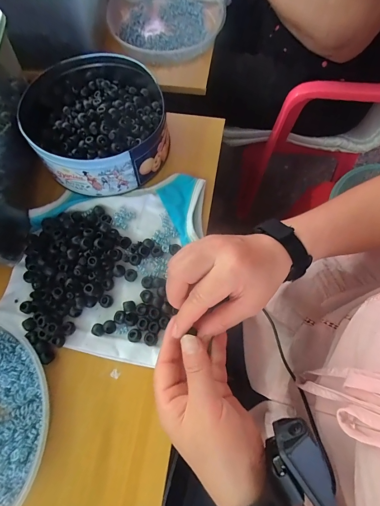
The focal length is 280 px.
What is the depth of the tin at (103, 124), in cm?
40.0
